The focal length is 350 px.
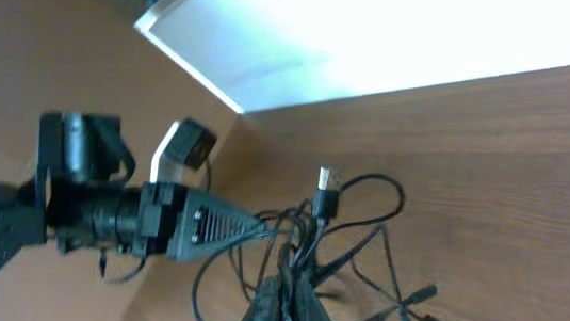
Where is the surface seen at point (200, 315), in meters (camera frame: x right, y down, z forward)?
(-0.175, 0.322, 0.715)

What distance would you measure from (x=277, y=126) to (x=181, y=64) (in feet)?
1.15

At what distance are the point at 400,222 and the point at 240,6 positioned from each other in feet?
1.70

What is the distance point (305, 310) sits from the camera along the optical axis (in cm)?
7.1

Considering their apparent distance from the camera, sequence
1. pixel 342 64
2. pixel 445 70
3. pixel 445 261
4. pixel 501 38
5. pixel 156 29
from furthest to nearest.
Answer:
pixel 156 29, pixel 342 64, pixel 445 70, pixel 501 38, pixel 445 261

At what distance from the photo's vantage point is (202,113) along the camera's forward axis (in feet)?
3.52

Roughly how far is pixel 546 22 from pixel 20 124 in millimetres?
1014

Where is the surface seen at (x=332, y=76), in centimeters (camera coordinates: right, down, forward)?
(10.6, -18.6, 76.6)

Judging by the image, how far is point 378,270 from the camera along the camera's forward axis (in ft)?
1.65

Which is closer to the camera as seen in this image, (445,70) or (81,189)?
(81,189)

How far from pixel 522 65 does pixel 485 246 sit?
0.30 m

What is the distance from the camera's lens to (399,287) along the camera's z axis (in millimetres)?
468

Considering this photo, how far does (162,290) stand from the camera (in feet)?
2.84

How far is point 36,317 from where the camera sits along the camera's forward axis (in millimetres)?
799

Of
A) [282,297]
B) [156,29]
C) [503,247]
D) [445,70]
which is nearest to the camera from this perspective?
[282,297]

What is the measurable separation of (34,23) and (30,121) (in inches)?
8.89

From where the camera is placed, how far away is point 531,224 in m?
0.41

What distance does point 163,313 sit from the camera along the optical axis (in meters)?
0.81

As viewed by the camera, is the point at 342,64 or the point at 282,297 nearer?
the point at 282,297

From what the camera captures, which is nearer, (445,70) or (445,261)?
(445,261)

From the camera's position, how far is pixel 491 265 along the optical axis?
408 millimetres

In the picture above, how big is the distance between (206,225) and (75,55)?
0.77m

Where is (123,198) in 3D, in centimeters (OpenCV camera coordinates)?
(-15.1, 3.6, 32.4)
